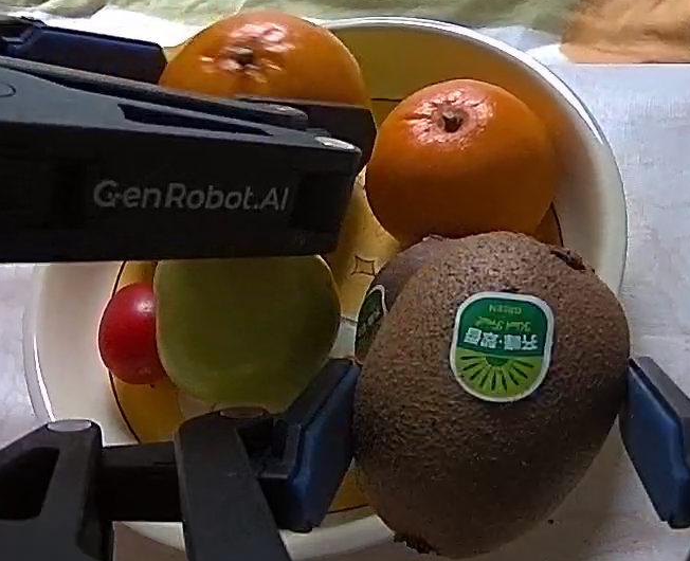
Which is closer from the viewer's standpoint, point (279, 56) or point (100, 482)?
point (100, 482)

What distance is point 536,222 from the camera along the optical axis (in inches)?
8.95

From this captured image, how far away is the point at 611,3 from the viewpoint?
0.537 m

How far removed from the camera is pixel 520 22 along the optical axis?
1.825 ft

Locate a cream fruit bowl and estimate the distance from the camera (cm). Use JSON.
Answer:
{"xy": [606, 195], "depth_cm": 21.4}

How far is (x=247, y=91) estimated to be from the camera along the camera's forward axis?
19.6 centimetres

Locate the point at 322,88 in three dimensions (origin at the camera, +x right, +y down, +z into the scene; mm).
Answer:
(-6, -49, 198)

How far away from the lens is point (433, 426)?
0.389ft

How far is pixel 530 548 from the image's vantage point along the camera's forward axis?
0.664ft

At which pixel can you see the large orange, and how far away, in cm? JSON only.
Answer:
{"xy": [268, 62], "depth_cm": 19.8}

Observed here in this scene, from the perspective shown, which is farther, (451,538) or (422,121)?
(422,121)

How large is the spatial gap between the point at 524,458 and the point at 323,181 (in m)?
0.054

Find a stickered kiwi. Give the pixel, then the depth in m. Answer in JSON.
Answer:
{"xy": [490, 385], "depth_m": 0.117}

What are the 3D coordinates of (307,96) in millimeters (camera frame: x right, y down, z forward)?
(-10, -46, 197)

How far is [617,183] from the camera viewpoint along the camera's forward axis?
0.706ft

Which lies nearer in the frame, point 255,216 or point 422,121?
point 255,216

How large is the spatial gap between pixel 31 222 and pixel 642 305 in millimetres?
187

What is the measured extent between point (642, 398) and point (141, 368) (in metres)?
0.175

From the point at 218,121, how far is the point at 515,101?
132 millimetres

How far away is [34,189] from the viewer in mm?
99

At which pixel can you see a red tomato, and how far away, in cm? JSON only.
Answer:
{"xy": [130, 332], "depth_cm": 24.7}
